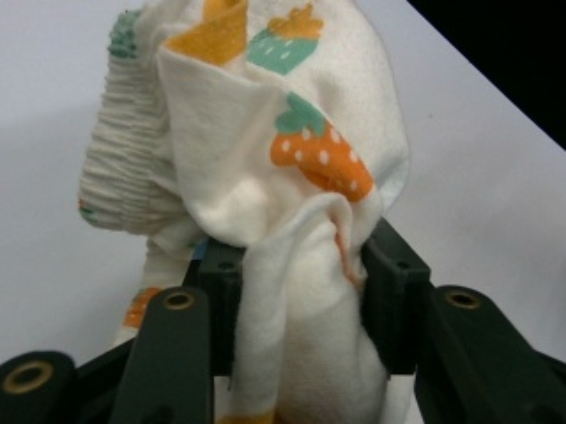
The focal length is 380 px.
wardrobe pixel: not in view
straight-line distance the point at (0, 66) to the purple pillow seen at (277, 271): not in frame
